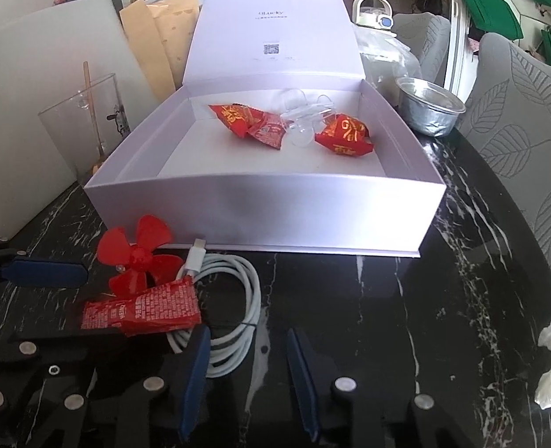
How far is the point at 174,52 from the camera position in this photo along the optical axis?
342 mm

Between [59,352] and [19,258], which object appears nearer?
[59,352]

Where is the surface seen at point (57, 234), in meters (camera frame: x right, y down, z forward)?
(-0.209, 0.003, 0.201)

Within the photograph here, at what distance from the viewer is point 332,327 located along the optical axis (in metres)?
0.135

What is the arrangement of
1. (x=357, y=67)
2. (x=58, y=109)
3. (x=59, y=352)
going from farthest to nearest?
(x=357, y=67)
(x=58, y=109)
(x=59, y=352)

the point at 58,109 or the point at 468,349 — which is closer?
the point at 468,349

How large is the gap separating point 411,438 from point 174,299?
0.409 feet

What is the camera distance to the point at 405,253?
0.542ft

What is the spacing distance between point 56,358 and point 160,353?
0.220ft

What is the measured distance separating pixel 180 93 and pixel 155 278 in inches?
9.40

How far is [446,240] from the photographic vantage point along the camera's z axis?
0.175 meters

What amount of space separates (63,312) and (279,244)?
0.162 m

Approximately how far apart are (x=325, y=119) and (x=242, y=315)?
0.684ft

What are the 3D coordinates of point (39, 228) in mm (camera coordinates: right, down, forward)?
(-255, -6, 212)

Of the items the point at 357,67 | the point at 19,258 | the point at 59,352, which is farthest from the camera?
the point at 357,67

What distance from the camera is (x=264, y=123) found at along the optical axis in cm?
27.2

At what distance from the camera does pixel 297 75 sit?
0.940 feet

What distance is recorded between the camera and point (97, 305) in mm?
124

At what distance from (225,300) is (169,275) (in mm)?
38

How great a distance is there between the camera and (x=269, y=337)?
132 mm

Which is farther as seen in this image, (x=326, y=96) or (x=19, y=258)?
(x=326, y=96)

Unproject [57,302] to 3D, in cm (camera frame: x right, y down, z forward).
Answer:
(-16.2, 5.4, 14.7)

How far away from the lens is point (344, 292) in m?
0.150
